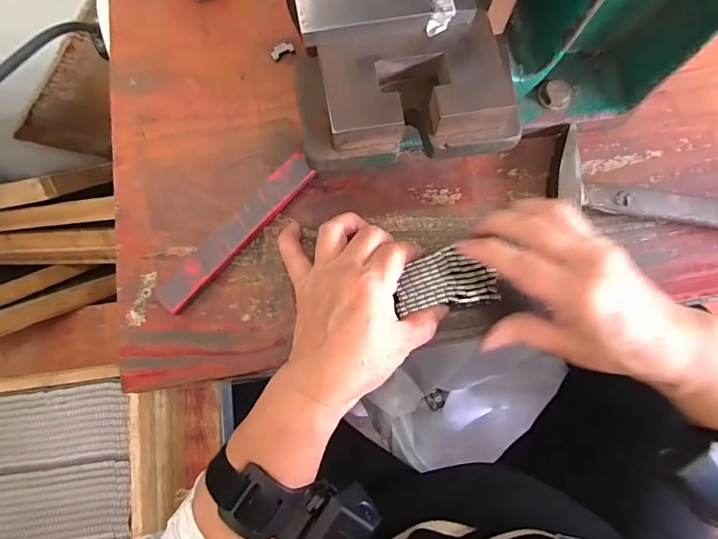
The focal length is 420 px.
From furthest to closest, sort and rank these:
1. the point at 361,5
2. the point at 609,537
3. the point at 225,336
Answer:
the point at 609,537 → the point at 225,336 → the point at 361,5

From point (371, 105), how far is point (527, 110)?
0.157m

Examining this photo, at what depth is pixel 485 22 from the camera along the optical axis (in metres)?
0.246

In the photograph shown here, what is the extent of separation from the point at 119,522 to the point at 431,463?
0.472 m

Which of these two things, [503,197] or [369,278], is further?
[503,197]

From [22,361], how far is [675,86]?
751 mm

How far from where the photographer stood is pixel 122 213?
328 mm

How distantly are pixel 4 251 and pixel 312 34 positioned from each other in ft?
1.948

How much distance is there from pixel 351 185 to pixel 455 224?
87 mm

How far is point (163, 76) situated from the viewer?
1.166ft

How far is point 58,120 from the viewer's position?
0.744m

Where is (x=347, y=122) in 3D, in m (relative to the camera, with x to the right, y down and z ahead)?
(-0.006, -0.081, 0.234)

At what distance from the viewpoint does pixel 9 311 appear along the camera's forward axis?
0.487 metres

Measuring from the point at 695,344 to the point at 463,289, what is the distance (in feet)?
0.438

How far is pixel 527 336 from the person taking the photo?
265mm

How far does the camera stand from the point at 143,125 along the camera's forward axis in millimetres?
347

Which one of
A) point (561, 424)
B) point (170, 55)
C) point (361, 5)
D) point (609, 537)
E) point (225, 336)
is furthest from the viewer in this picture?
point (561, 424)

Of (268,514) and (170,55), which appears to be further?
(170,55)

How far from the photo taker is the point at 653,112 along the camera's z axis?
0.348 meters

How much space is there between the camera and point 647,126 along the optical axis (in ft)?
1.133

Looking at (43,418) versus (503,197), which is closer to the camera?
(503,197)

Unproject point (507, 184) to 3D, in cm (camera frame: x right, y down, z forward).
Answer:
(11.8, -6.7, 33.6)

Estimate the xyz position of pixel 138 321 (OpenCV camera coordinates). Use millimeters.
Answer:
(-161, 38, 309)
